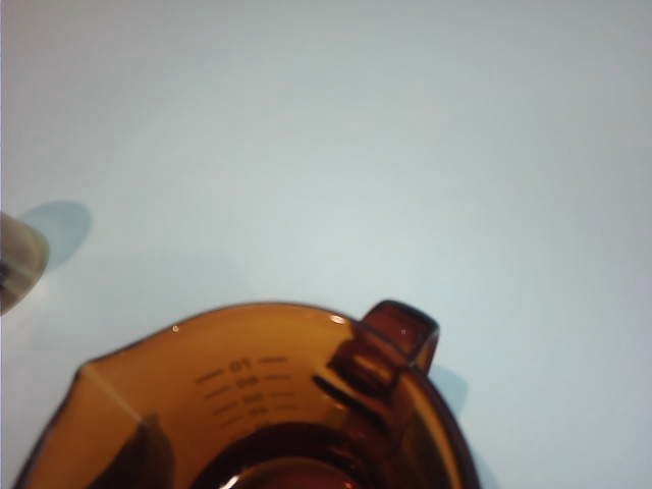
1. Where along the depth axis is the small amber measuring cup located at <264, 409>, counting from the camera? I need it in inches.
It's roughly 3.7 in from the lens.
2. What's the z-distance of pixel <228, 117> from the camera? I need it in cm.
Pixel <228, 117> sits about 23.2 cm away.
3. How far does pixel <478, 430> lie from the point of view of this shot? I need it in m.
0.119 m, roughly.
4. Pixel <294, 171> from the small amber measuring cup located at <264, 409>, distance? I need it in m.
About 0.121 m.
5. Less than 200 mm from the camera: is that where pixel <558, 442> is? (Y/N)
Y
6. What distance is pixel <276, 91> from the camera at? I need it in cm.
That's 24.1 cm.
